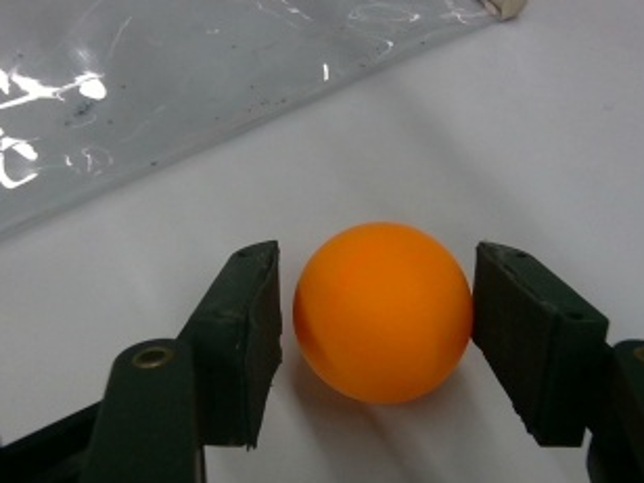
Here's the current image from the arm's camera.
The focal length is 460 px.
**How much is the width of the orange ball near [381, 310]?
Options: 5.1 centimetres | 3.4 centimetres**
3.4 centimetres

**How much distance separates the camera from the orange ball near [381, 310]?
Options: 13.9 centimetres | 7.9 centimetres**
7.9 centimetres

